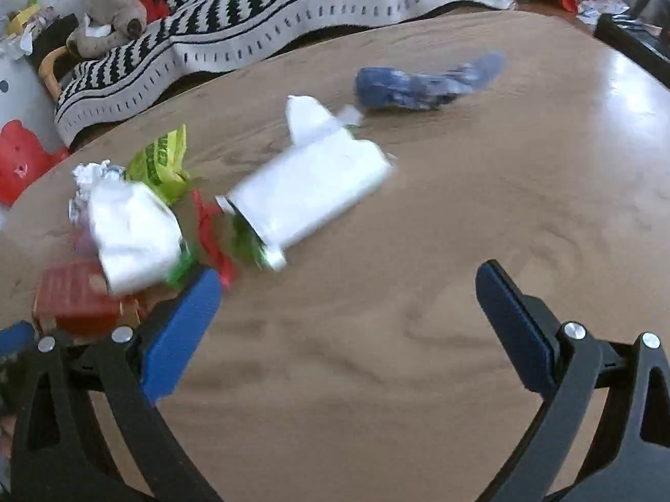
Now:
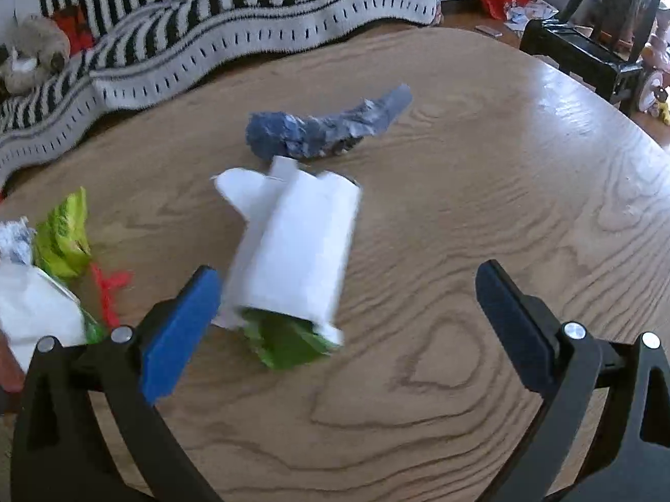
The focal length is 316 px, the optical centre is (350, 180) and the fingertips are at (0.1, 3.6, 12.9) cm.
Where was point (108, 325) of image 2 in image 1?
[204, 248]
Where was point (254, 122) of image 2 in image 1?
[363, 75]
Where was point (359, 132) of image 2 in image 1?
[459, 90]
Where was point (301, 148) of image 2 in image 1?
[404, 99]
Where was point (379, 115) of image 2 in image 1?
[477, 76]
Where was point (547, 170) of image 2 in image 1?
[611, 151]
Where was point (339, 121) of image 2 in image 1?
[441, 78]
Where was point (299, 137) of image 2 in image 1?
[405, 90]
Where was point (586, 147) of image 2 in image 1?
[649, 134]
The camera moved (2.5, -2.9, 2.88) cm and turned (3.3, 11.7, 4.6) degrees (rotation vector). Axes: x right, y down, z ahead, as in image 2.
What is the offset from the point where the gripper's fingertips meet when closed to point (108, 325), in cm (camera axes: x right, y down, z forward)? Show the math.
Match in image 1: (204, 248)
Lens distortion: too large to triangulate
Depth ≈ 15.0 cm
Right of the camera ≈ -16.5 cm
Down from the camera ≈ 9.9 cm
Offset = (right, down, depth) - fingertips = (-16.5, 9.9, 15.0) - (0.1, 3.6, 12.9) = (-16.6, 6.3, 2.1) cm
Between the fingers? no
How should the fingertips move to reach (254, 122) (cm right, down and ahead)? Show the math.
Match in image 1: (363, 75)
Lens distortion: too large to triangulate
Depth ≈ 23.4 cm
Right of the camera ≈ -7.4 cm
Down from the camera ≈ -4.5 cm
Offset = (right, down, depth) - fingertips = (-7.4, -4.5, 23.4) - (0.1, 3.6, 12.9) = (-7.5, -8.1, 10.5) cm
Between the fingers? no
